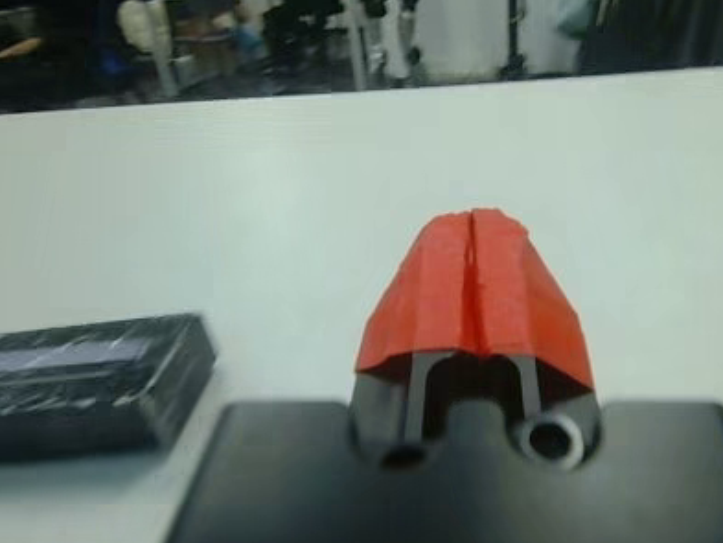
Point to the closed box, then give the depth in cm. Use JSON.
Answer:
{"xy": [46, 383], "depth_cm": 23.6}

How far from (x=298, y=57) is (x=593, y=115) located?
358.2 centimetres

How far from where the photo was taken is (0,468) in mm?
232

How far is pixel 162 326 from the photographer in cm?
25.7

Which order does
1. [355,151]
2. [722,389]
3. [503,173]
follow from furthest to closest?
[355,151], [503,173], [722,389]

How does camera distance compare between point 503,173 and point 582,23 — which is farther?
point 582,23

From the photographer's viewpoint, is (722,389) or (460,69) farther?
(460,69)

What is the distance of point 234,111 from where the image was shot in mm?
654

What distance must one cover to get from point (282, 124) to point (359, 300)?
1.171 feet

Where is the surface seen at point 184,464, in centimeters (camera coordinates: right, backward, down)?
(-6.3, -21.6, 7.1)

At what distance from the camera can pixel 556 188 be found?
376 mm

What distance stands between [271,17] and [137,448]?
3.916m

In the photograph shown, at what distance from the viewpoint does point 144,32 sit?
3209 millimetres

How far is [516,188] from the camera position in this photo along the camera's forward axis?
0.385 metres

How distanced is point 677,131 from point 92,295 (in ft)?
1.487

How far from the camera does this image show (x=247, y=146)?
0.545m

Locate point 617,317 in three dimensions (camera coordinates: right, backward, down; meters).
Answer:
(0.121, -0.244, 0.022)

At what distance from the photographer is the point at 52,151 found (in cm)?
60.2
